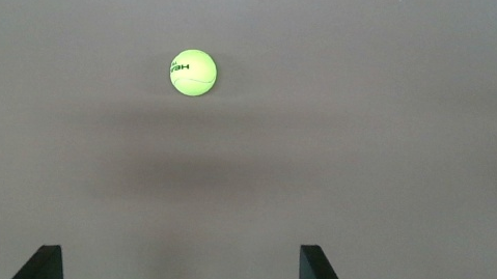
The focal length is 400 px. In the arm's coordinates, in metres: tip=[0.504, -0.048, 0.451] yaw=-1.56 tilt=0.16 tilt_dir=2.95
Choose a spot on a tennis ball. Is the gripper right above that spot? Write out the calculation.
Tennis ball: pixel (194, 66)
Going straight down, the gripper lands at: (209, 74)
Offset right in the picture ~ -0.020 m
Offset up in the picture ~ 0.011 m
Picture right, in the arm's axes = (cos(yaw), sin(yaw)) = (cos(-1.56), sin(-1.56)) = (0.011, -1.000)
Picture up, in the arm's axes = (-sin(yaw), cos(yaw)) = (1.000, 0.011)
Move = offset right * picture right + offset up * picture up = -0.020 * (0.011, -1.000) + 0.011 * (1.000, 0.011) = (0.011, 0.020) m
New position = tip + move = (0.504, -0.048) + (0.011, 0.020) = (0.515, -0.028) m
Distance to move = sqrt(0.011**2 + 0.020**2) = 0.023 m
Lined up (within 0.02 m)? 0.023 >= 0.02, so no
